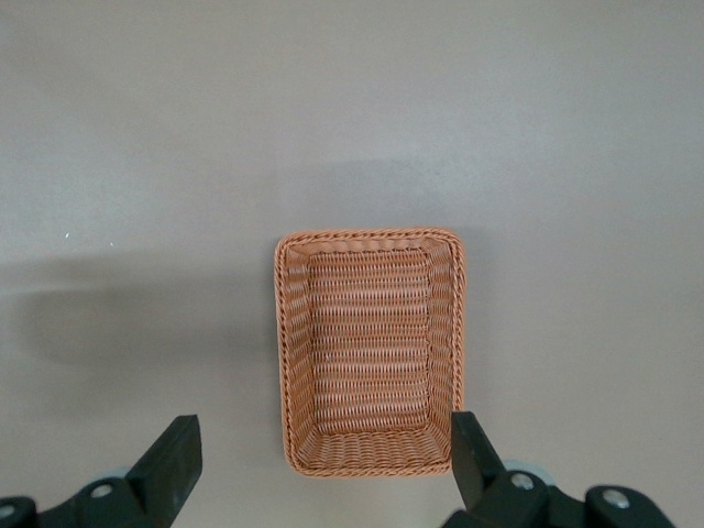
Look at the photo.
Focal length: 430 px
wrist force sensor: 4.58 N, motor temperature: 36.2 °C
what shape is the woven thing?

a rectangle with rounded corners

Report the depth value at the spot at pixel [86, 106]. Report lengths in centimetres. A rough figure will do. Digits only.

58

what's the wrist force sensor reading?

4.58 N

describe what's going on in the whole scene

a light brown woven basket with nothing in it is sitting on a smooth grey surface. two black gripper fingers reach in from the bottom of the view, and the one on the right overlaps the basket's corner. there are some soft shadows and reflections on the surface.

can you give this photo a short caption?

an empty woven basket sits on a plain grey surface in front of a robot gripper.

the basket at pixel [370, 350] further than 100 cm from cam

No

